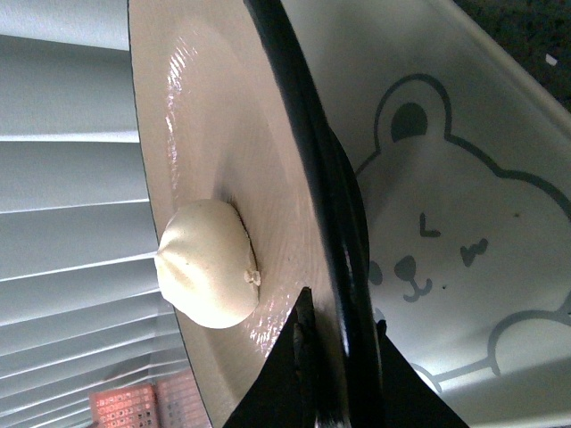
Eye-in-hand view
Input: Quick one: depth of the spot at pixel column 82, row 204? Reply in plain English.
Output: The spot at pixel column 82, row 204 sits about 44 centimeters away.
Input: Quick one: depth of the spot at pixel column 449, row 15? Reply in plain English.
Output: Maybe 11 centimeters.
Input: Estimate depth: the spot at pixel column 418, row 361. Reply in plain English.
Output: Its depth is about 13 centimeters.
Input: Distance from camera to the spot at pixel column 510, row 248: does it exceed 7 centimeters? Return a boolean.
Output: true
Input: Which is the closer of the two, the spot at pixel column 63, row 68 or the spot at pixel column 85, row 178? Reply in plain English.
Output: The spot at pixel column 63, row 68 sits closer.
